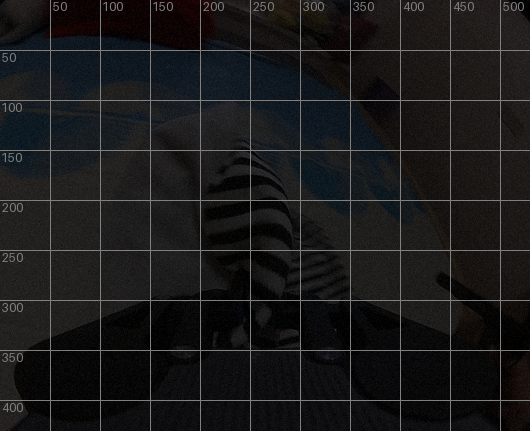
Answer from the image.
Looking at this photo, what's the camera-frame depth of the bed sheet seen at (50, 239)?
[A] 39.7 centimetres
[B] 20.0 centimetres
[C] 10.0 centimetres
B
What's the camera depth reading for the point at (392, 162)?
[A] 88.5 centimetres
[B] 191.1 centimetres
A
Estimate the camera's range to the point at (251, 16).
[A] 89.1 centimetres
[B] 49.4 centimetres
A
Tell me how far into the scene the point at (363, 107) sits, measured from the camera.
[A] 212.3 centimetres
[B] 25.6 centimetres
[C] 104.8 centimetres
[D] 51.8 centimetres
C
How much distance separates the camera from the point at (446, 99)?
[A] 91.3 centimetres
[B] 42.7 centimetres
A
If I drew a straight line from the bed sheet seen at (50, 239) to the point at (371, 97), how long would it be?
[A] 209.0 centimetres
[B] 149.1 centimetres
B
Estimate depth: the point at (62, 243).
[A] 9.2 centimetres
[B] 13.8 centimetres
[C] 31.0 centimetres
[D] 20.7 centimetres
D
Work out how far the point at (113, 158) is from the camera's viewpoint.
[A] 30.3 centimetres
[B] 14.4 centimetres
A
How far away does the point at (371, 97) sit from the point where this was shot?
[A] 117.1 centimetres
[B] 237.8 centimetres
A
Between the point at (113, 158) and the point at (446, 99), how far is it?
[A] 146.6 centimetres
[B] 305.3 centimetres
A
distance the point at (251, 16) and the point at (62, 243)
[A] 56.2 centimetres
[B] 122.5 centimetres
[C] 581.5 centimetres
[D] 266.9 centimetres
B
